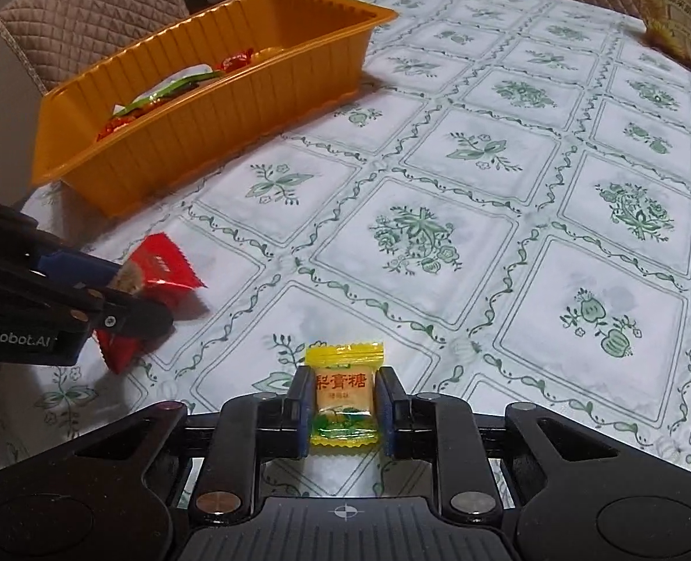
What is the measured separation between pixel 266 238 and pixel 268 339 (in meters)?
0.06

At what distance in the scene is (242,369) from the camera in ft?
0.61

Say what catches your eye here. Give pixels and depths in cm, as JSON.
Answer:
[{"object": "small yellow candy", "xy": [344, 388], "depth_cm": 14.2}]

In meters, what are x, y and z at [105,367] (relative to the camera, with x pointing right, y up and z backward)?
(-0.123, -0.045, -0.196)

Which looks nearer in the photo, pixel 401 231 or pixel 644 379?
pixel 644 379

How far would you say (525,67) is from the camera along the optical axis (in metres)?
0.32

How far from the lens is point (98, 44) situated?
0.73 m

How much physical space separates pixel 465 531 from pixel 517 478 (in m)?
0.03

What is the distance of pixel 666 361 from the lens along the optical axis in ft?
0.50

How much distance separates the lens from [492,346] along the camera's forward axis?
174mm

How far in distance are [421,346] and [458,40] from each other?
0.33 metres

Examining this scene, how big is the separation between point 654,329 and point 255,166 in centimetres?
25.0

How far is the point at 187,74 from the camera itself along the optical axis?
36.1 cm

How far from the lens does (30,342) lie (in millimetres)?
114

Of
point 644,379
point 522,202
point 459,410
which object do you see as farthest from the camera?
point 522,202

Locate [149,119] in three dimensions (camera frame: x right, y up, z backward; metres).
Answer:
(-0.113, 0.092, -0.220)

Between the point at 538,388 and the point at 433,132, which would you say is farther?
the point at 433,132

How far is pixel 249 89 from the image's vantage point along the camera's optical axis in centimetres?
25.4
